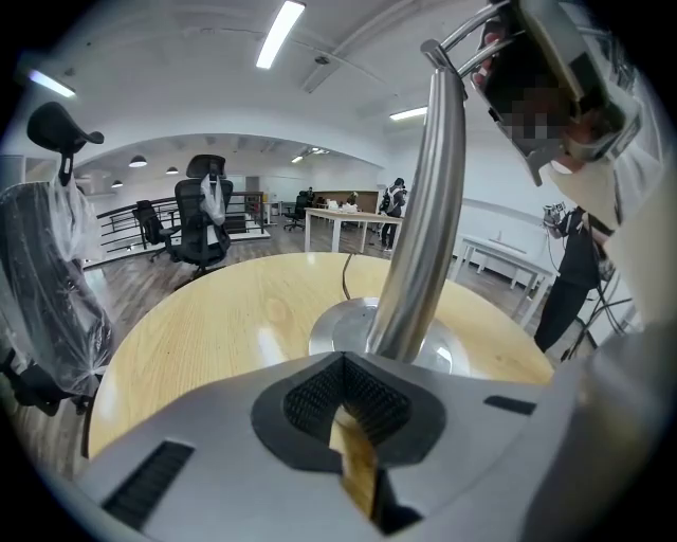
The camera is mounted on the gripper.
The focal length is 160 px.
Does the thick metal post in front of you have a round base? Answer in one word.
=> Yes
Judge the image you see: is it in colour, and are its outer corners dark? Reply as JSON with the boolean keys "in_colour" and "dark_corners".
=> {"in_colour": true, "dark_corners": true}
how far away is the surface at 381,302 from the camera in this shot
Report lengths in centimeters. Roughly is fine. Spell it out.
=> twelve centimetres
Give me the depth of the surface at 245,310. Report lengths in centimeters. Roughly is fine. Spell it out.
=> twenty centimetres
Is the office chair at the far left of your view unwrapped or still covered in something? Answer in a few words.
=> Still covered in clear plastic
5 centimetres: is the lamp pole at pixel 418,233 farther than that from the camera?
=> yep
How far back from the lens is the surface at 423,241? Report lengths in centimeters. Roughly is fine. Spell it out.
=> nine centimetres
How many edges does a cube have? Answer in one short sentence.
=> A cube has twelve edges.
